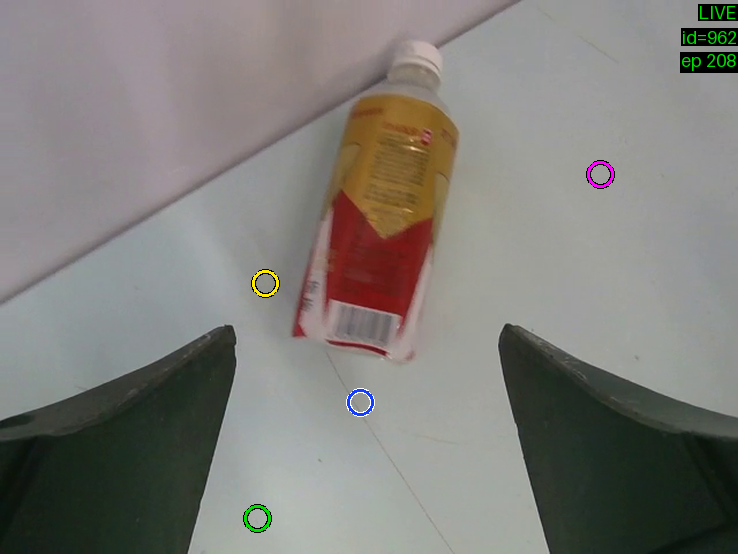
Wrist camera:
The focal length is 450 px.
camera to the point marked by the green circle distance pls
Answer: Approximately 26.7cm.
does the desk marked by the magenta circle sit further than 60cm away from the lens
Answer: no
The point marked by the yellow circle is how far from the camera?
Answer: Roughly 28.3cm.
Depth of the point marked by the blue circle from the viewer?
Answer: Depth: 27.2cm.
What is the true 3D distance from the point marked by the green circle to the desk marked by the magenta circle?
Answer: approx 29.7cm
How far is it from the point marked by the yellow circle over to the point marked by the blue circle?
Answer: The distance is about 9.4cm.
